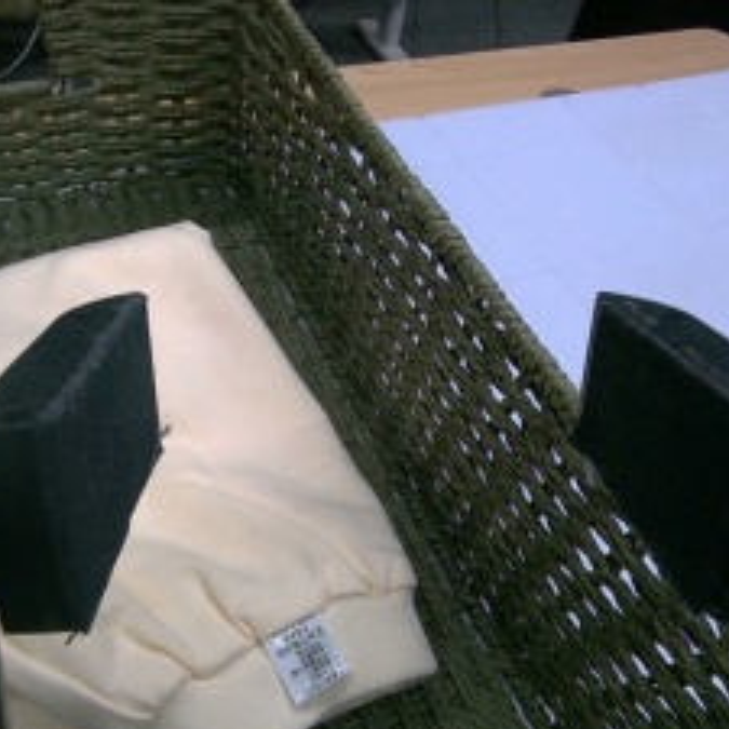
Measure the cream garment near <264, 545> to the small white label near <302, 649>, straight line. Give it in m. Approximately 0.034 meters.
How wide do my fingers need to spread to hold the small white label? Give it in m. Approximately 0.019 meters.
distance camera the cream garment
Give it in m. Approximately 0.221 meters.
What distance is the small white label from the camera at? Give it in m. Approximately 0.205 meters.
